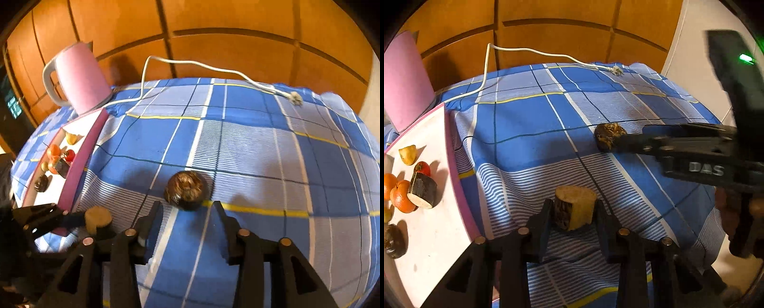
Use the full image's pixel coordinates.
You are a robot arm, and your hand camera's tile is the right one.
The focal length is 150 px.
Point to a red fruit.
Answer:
(423, 168)

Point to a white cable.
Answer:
[525, 49]

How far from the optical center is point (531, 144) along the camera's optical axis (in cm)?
17.2

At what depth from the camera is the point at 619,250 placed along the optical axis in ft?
0.209

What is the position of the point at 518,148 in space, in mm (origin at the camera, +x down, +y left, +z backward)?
(-19, 64, -164)

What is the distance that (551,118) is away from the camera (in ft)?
0.684

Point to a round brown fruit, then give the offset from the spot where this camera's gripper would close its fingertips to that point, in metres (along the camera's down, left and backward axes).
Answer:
[608, 135], offset (-0.070, -0.043, -0.036)

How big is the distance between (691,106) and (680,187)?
0.458m

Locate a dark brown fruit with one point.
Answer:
(394, 241)

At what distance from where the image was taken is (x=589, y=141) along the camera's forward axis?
0.190 metres

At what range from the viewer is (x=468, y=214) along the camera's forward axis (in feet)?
0.314

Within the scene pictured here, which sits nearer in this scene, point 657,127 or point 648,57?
point 657,127

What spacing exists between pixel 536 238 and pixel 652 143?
0.349 ft

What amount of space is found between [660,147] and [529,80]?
1.022 feet

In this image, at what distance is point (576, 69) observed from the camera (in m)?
0.354

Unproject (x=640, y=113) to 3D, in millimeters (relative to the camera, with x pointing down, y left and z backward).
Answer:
(-105, -136, -259)

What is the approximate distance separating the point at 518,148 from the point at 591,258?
14.0cm

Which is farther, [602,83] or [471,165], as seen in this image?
[602,83]

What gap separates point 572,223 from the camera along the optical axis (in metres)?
0.099

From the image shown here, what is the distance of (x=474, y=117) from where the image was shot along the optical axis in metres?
0.189

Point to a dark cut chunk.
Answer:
(423,192)

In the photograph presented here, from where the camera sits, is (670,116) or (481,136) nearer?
(481,136)

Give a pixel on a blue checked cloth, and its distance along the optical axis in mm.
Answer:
(531, 123), 196 mm
